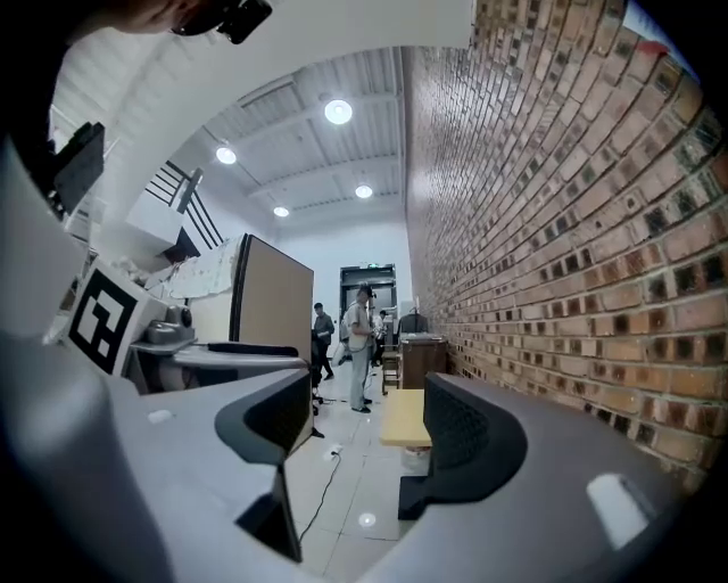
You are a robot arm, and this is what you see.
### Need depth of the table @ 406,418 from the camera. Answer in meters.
0.73

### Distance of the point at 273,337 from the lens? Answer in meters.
1.21

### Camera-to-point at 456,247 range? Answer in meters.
1.31

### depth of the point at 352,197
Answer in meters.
6.11

